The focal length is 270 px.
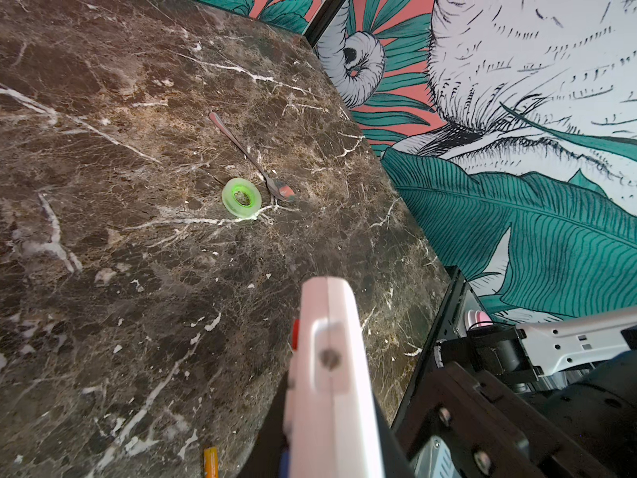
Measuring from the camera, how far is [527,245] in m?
0.629

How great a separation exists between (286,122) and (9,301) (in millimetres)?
421

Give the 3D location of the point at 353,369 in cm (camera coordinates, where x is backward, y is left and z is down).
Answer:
(-6.6, -0.9, 3.0)

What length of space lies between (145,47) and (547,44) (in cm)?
69.8

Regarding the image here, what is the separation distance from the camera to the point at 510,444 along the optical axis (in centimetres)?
10.3

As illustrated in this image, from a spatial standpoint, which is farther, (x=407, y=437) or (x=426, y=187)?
(x=426, y=187)

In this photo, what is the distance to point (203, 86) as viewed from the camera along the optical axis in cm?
39.9

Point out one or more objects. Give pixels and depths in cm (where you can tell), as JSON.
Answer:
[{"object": "green ring-shaped roll", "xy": [241, 197]}, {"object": "metal spoon", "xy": [252, 159], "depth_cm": 40.3}]

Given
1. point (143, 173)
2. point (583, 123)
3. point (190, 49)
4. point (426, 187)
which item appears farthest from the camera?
point (426, 187)

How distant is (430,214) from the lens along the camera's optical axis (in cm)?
73.7

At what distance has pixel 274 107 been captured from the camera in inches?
19.31

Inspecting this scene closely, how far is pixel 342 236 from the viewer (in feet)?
1.553

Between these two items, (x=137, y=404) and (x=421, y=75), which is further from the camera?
(x=421, y=75)

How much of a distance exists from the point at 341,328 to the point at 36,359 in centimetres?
24.7

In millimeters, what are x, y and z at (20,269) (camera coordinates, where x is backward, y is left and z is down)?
(-208, 227, 21)

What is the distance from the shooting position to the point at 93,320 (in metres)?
0.224

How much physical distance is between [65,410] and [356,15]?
86.1cm

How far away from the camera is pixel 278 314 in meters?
0.333
